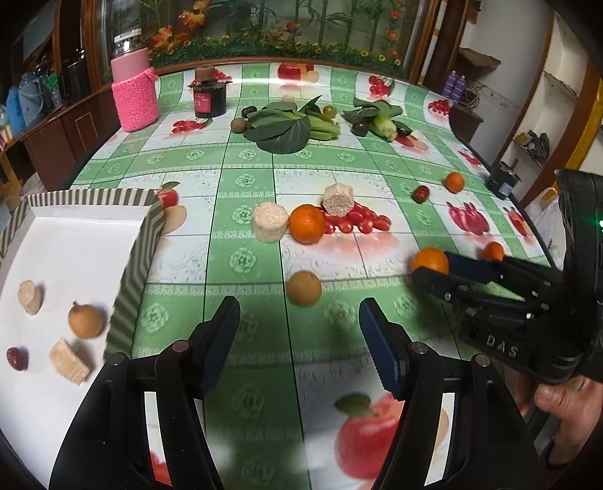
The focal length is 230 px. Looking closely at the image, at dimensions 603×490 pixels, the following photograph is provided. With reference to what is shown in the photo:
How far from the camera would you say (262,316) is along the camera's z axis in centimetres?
15.4

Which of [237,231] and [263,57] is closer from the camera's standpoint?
[237,231]

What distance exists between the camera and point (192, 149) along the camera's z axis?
26.3cm

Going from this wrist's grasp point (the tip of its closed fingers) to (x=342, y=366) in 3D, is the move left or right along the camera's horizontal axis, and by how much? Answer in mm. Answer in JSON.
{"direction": "right", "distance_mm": 29}

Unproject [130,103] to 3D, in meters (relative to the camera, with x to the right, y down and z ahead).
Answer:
(-0.275, -0.234, 0.251)

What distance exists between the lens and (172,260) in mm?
168

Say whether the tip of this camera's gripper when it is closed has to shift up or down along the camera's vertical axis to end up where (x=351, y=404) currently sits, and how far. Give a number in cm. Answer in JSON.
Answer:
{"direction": "down", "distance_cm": 6.6}

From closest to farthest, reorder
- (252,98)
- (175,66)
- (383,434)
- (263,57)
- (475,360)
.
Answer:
1. (475,360)
2. (383,434)
3. (252,98)
4. (175,66)
5. (263,57)

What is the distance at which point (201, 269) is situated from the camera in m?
0.168

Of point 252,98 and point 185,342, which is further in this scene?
point 252,98

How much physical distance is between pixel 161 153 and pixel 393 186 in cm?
30.6

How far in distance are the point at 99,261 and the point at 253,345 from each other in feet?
0.505

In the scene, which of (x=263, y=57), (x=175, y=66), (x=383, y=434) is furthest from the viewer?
(x=263, y=57)

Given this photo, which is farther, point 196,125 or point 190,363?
point 196,125

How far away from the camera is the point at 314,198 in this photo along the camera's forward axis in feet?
0.753

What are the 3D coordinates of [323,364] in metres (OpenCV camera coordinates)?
(0.016, 0.077, 0.138)

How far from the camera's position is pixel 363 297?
0.172m

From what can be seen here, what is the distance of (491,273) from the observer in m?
0.138

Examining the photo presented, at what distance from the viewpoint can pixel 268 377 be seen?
0.420ft

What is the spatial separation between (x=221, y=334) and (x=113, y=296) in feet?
0.401

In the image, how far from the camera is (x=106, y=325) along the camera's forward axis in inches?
4.72

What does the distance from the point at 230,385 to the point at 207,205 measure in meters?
0.159

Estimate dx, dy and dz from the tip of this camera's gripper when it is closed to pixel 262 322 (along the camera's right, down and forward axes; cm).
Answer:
(-2.4, 1.7, 2.1)

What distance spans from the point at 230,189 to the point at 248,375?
6.82 inches

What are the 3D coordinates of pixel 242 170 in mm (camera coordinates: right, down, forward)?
(-63, -84, 244)

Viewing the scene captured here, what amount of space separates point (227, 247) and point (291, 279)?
0.063 m

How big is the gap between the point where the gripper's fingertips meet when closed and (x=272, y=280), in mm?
46
